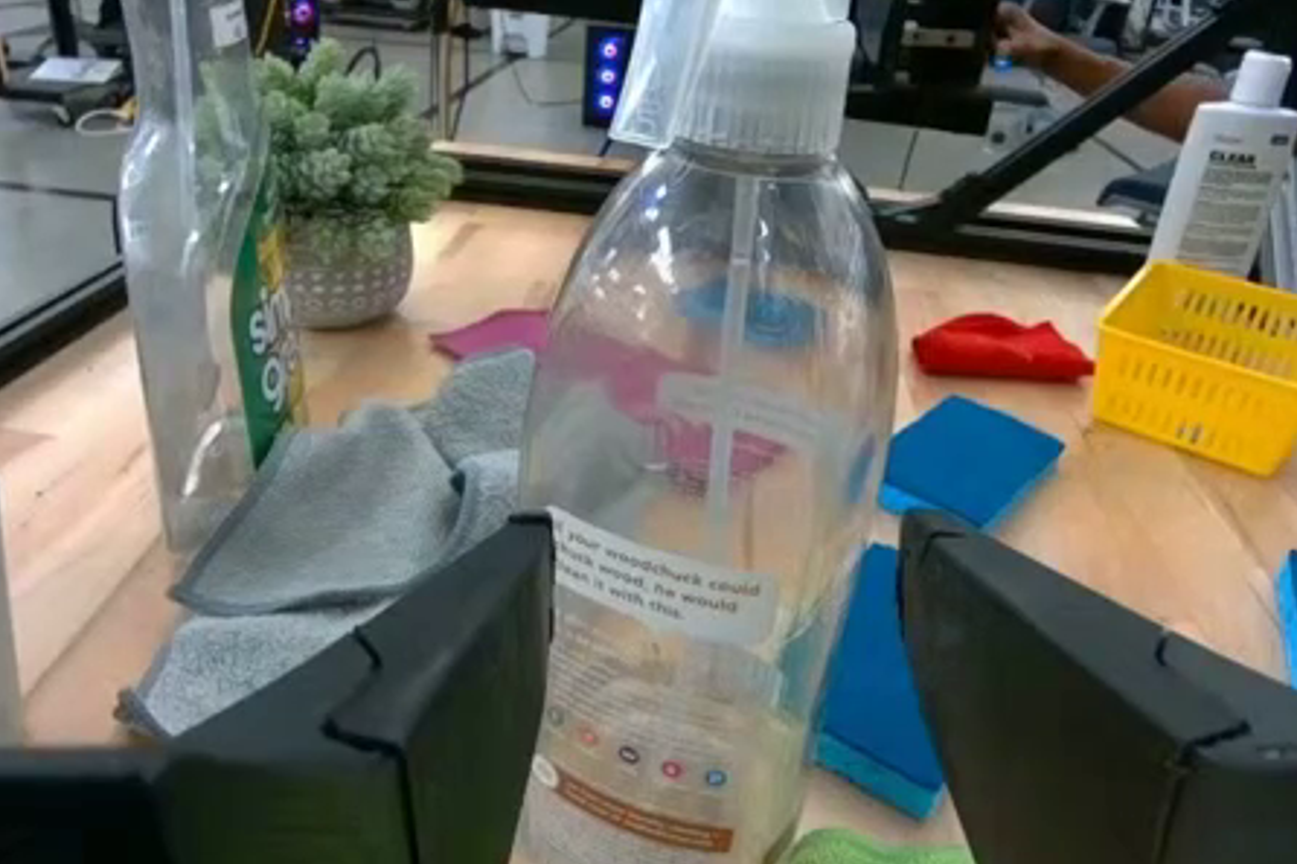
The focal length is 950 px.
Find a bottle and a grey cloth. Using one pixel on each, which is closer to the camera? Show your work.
Bottle: at (1243, 129), depth ≈ 58.3 cm
Grey cloth: at (385, 493), depth ≈ 36.0 cm
Depths: 36.0 < 58.3
Closer to the camera: grey cloth
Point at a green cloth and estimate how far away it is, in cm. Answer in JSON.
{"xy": [830, 853], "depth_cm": 25.7}
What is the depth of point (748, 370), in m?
0.150
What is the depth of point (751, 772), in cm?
18.6
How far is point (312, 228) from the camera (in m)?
0.473
